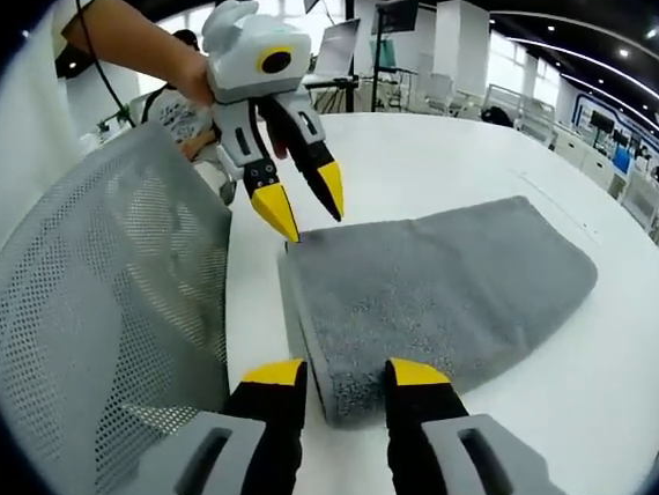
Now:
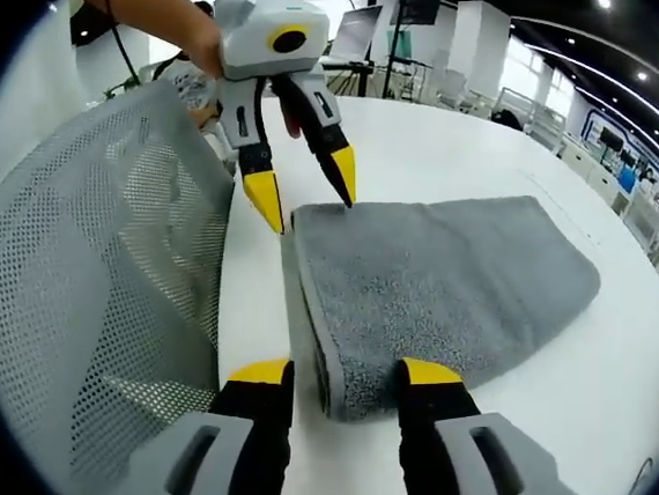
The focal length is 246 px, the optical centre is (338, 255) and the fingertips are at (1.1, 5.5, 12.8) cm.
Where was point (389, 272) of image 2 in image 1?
[378, 291]
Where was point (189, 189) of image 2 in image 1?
[188, 219]
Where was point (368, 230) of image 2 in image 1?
[357, 253]
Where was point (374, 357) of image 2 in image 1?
[366, 367]
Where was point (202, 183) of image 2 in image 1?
[199, 214]
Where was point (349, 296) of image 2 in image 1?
[342, 316]
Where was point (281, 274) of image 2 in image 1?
[280, 297]
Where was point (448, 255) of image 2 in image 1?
[435, 267]
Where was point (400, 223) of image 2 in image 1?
[388, 242]
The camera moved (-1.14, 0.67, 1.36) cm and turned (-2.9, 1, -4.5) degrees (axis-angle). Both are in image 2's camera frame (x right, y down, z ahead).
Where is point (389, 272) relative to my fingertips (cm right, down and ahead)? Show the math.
Match in image 1: (378, 291)
Lens distortion: small
With the camera's turn undone = (378, 291) rotated by (2.9, -1, 4.5) degrees = (371, 281)
Shift in x = 371 - 389 = -18 px
Pixels from centre = 371 - 338 = 33 px
Depth = (focal length · move right - pixels from centre · move ahead) / shift = (246 · (-1.14) - 33 · 1.36) / (-18) = (-280.44 - 44.88) / (-18) = -325.32 / (-18) = 18.1 cm
Right of the camera = (x - centre x) · depth / focal length = (389 - 338) · 18.1 / 246 = 3.8 cm
Down from the camera = (y - centre y) · depth / focal length = (272 - 255) · 18.1 / 246 = 1.3 cm
Offset = (right, down, depth) - fingertips = (3.8, 1.3, 18.1) - (1.1, 5.5, 12.8) = (2.7, -4.2, 5.3) cm
Between the fingers? no
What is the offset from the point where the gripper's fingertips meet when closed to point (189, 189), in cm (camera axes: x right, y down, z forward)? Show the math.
Match in image 1: (188, 219)
Lens distortion: too large to triangulate
Estimated depth ≈ 20.7 cm
Right of the camera ≈ -15.0 cm
Down from the camera ≈ -6.7 cm
Offset = (right, down, depth) - fingertips = (-15.0, -6.7, 20.7) - (1.1, 5.5, 12.8) = (-16.1, -12.2, 7.9) cm
Between the fingers? no
